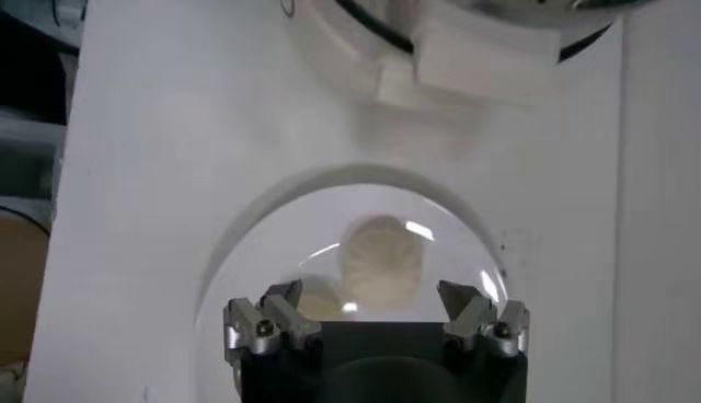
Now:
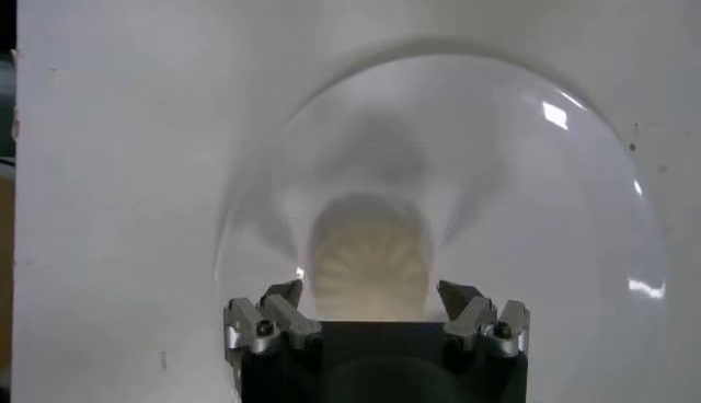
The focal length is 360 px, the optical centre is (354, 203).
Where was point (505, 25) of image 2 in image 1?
[415, 157]
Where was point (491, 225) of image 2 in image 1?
[399, 298]
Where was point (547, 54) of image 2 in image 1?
[444, 178]
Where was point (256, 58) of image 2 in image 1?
[237, 172]
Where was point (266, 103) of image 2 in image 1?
[242, 204]
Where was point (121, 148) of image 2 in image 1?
[130, 231]
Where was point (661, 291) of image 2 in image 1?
hidden
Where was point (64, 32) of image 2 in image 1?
[98, 146]
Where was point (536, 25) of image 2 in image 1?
[436, 158]
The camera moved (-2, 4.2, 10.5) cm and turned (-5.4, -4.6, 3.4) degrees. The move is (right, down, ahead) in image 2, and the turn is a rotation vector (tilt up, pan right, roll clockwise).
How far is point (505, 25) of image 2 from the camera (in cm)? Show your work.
In image 1: (415, 157)
Lens distortion: small
Without the rotation = (415, 157) rotated by (5.4, 4.6, -3.4) degrees = (443, 116)
Shift in y = 116 - 25 = 91 px
Pixels from centre = 116 - 203 = -87 px
Depth = (focal length · move down - pixels from centre · move ahead) / shift = (360 · 4.2 - (-87) · 10.5) / 91 = (1512 - (-913.5)) / 91 = 2425.5 / 91 = 26.7 cm
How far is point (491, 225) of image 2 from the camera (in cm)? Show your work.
In image 1: (399, 298)
Lens distortion: small
Without the rotation = (399, 298) rotated by (5.4, 4.6, -3.4) degrees = (432, 260)
Shift in x = 432 - 491 = -59 px
Pixels from centre = 432 - 354 = 78 px
Depth = (focal length · move right - pixels from centre · move ahead) / shift = (360 · (-2) - 78 · 10.5) / (-59) = (-720 - 819) / (-59) = -1539 / (-59) = 26.1 cm
